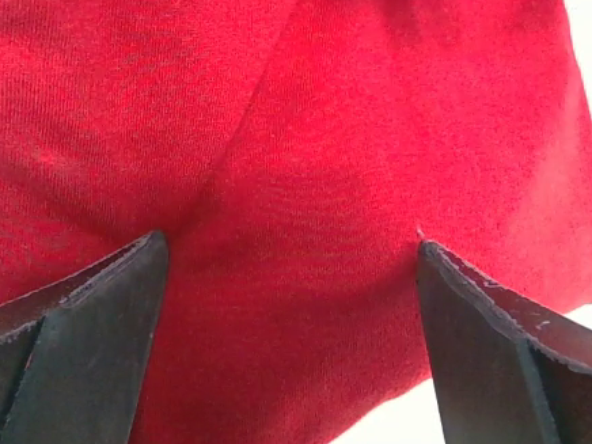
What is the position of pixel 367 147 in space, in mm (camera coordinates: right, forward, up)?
(21, 158, 22)

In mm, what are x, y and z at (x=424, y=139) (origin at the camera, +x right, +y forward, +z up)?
(42, 171, 27)

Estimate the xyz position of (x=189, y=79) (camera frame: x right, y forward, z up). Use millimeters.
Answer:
(-27, 135, 37)

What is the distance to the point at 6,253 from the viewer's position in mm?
128

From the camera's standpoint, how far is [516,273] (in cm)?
18.5

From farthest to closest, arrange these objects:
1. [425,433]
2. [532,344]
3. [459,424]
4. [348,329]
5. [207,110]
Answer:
[425,433] → [348,329] → [207,110] → [459,424] → [532,344]

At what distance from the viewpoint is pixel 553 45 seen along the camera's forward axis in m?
0.206

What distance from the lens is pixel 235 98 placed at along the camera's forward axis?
0.467 ft

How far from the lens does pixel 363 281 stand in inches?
6.21

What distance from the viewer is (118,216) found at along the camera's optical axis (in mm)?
135

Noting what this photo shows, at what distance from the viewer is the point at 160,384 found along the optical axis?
14.6 centimetres

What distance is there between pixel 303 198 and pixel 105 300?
6.2 centimetres

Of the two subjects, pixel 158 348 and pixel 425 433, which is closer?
pixel 158 348

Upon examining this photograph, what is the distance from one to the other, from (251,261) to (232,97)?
46 millimetres

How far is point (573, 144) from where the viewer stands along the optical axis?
0.206 m

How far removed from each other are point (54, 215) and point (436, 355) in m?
0.097

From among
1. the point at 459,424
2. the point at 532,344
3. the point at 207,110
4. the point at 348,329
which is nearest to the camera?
the point at 532,344

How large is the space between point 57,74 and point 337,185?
3.06 inches

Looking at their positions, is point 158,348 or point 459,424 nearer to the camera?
point 459,424

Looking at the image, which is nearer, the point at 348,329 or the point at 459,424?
the point at 459,424

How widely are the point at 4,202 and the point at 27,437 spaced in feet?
0.213

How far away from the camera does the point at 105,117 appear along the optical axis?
0.423 ft

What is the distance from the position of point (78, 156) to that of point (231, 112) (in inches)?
1.59
